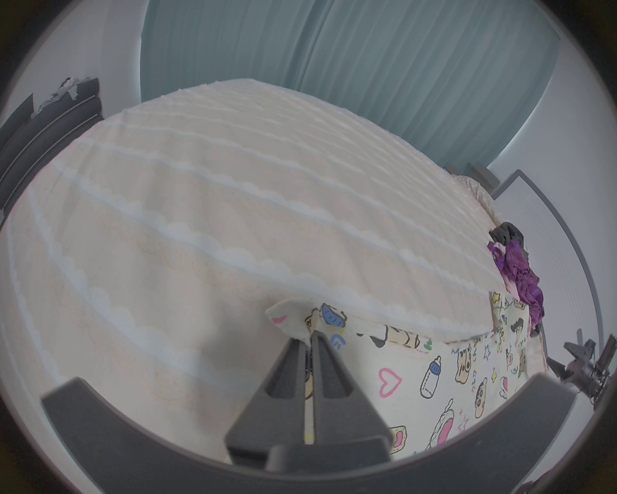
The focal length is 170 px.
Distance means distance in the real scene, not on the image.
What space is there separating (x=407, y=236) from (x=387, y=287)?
10.1 cm

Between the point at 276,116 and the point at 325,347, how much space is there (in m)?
0.441

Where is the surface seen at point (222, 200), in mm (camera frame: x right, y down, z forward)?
(-80, -44, 143)

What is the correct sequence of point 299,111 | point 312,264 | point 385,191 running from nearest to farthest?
point 312,264 → point 385,191 → point 299,111

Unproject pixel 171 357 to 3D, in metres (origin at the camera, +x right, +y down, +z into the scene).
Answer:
(-0.080, 0.065, 0.069)

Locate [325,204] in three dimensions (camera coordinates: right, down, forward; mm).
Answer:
(20, -49, 187)

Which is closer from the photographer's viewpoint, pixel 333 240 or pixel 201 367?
pixel 201 367

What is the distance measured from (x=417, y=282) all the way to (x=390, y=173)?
26.8 cm

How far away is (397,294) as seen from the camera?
0.149m

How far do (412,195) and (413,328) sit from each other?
11.06 inches

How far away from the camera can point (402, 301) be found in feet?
0.480

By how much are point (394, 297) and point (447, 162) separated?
5.362 feet

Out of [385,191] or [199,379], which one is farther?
[385,191]

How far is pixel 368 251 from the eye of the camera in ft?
0.548

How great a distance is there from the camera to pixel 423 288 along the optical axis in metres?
0.167

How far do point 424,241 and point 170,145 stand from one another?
1.290ft

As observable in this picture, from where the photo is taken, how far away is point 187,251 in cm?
10.7

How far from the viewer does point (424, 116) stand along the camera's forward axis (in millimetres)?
841

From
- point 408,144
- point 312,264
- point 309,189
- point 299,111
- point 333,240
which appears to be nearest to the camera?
point 312,264

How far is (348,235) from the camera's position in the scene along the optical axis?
0.170 metres

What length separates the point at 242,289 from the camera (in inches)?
4.24

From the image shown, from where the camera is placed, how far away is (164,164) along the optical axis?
14.4 cm

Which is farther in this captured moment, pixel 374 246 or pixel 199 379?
pixel 374 246
